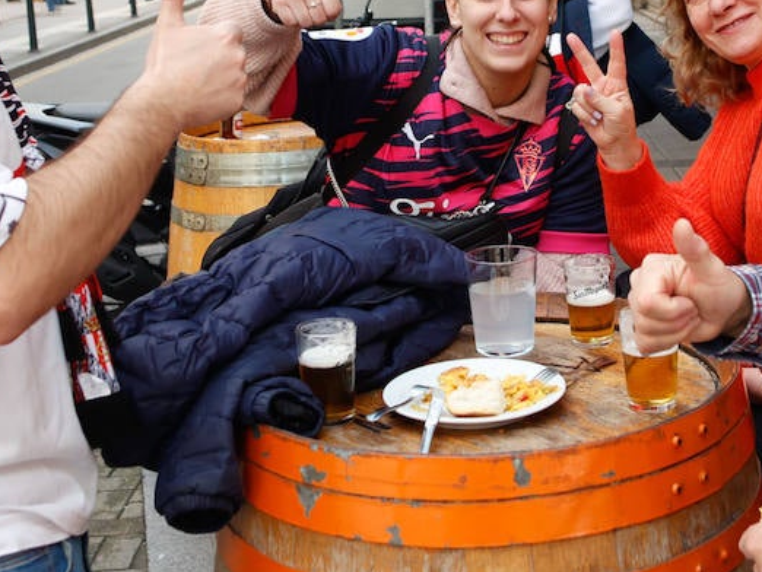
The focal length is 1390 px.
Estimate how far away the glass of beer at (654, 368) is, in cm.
210.7
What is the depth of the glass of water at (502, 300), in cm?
239.3
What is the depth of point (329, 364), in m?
2.092
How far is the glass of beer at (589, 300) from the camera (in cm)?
249.6
